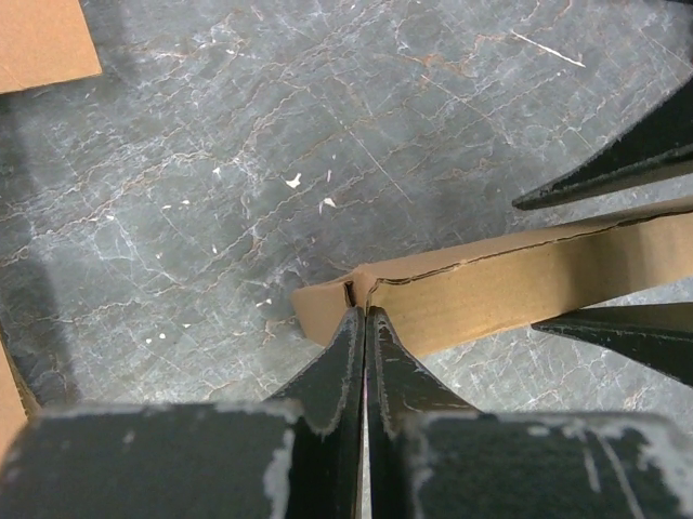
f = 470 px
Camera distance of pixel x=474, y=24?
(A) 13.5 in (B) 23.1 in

A

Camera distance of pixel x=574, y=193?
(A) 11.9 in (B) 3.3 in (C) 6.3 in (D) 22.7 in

C

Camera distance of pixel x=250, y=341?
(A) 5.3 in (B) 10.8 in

B

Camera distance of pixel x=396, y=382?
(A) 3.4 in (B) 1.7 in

A

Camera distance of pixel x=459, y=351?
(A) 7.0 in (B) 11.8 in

B

